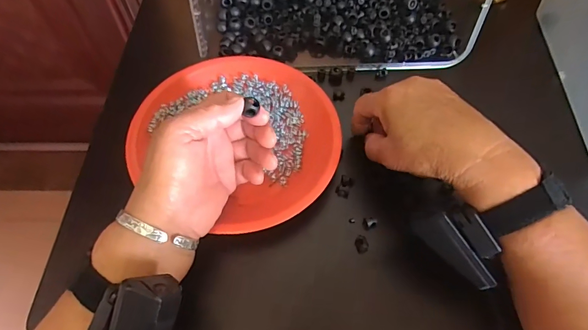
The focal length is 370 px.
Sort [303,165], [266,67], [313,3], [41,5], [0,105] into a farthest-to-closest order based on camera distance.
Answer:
[0,105] → [41,5] → [313,3] → [266,67] → [303,165]

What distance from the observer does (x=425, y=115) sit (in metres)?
0.283

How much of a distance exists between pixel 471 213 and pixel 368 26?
0.263m

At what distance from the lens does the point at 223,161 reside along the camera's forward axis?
0.309 metres

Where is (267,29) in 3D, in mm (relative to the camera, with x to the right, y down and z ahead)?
(-32, -160, 442)

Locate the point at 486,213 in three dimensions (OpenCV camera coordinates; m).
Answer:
(0.134, 0.034, 0.260)

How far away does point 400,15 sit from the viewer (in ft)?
1.441

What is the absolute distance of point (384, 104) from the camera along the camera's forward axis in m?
0.305

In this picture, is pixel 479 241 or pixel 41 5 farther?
pixel 41 5

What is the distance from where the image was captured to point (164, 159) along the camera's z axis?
0.813 ft

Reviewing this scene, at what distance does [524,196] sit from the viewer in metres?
0.252

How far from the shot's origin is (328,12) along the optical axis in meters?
0.437

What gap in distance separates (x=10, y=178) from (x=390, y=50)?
134.4 cm

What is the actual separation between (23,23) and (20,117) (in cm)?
54.1

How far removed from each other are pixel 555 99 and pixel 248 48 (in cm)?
36.0

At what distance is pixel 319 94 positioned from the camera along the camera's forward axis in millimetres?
381

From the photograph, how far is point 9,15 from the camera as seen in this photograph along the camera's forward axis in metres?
0.815

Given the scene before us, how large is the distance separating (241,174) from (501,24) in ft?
1.394

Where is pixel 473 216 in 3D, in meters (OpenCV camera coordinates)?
(0.125, 0.036, 0.261)

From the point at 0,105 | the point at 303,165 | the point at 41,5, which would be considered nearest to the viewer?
the point at 303,165

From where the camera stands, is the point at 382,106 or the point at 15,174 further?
the point at 15,174

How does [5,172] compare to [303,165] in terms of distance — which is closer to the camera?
[303,165]

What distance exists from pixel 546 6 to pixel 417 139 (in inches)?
12.94
